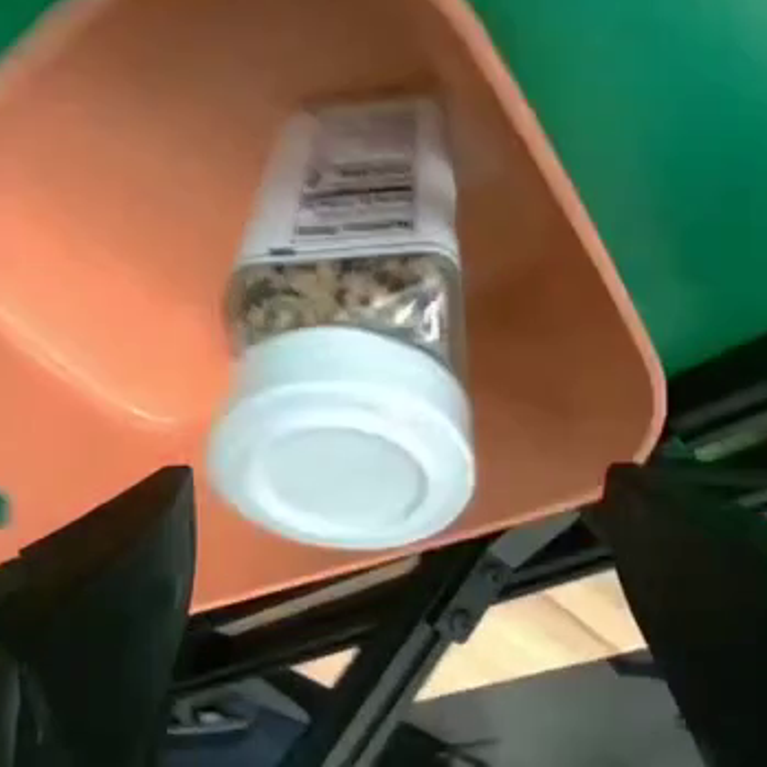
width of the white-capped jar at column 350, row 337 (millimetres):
40
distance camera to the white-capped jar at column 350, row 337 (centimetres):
11.1
